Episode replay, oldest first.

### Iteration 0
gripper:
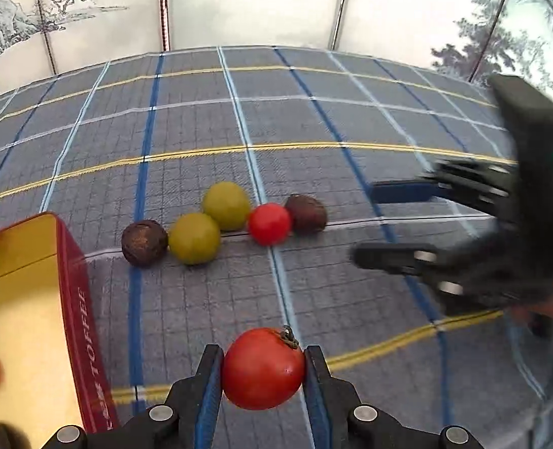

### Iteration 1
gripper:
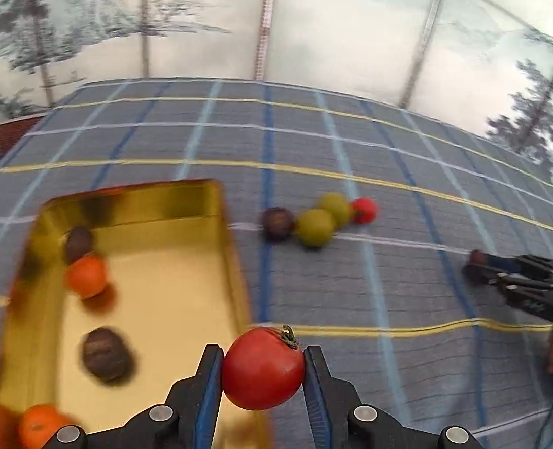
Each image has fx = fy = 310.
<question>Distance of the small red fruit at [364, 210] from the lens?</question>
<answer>Approx. 12.9in.</answer>
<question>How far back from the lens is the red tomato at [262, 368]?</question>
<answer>Approx. 3.7in.</answer>
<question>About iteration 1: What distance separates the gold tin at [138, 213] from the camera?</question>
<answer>Approx. 11.2in.</answer>
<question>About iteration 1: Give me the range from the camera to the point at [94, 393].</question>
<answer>Approx. 6.8in.</answer>
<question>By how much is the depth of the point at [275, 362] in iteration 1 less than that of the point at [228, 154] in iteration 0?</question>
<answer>8.2in.</answer>
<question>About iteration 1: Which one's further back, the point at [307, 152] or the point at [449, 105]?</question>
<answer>The point at [449, 105].</answer>
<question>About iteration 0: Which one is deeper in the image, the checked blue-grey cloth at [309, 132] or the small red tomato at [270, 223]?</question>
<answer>The checked blue-grey cloth.</answer>
